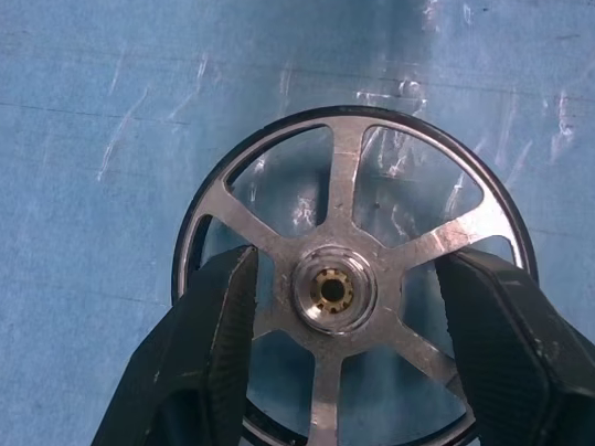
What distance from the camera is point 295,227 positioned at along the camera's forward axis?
4.92 inches

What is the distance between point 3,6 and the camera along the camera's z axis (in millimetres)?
146

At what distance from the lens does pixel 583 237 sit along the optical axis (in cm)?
12.5

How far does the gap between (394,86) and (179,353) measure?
0.103 metres

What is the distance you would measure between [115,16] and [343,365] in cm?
13.2

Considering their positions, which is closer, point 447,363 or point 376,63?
point 447,363

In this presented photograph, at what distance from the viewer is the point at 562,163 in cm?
12.8

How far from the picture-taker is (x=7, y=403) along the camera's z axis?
0.131 m

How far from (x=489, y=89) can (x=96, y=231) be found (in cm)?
12.8

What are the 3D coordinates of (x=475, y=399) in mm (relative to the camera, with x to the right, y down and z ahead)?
(34, 34, 82)

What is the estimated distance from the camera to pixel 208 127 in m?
0.135

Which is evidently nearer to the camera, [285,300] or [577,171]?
[285,300]

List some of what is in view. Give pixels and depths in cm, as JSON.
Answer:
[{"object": "spoked rotor", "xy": [349, 289], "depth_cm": 9.9}]

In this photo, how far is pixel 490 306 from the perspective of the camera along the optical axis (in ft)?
0.247

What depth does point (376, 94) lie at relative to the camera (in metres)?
0.134

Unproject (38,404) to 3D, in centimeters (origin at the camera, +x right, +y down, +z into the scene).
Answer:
(-7.9, 5.5, 13.0)

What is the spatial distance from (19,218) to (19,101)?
0.039m

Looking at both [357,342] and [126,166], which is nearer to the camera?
[357,342]
